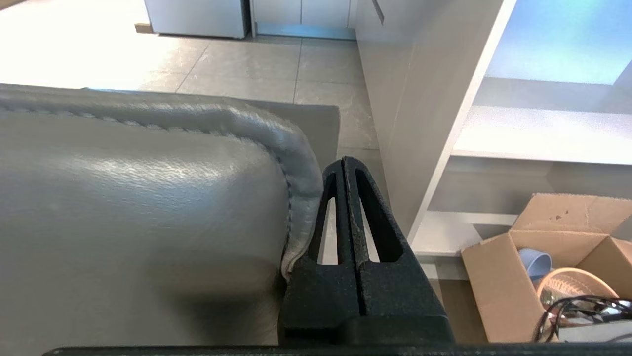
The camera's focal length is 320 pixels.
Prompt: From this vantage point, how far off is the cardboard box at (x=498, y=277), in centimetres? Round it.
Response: 77 centimetres

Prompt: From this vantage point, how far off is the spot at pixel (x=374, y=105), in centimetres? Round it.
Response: 157 centimetres

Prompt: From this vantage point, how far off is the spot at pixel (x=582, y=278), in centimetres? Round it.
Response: 77 centimetres

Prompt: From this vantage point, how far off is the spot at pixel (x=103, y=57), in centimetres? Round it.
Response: 189 centimetres

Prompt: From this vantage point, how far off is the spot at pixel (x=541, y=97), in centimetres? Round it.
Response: 85 centimetres

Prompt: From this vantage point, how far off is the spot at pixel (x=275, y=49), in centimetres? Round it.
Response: 213 centimetres

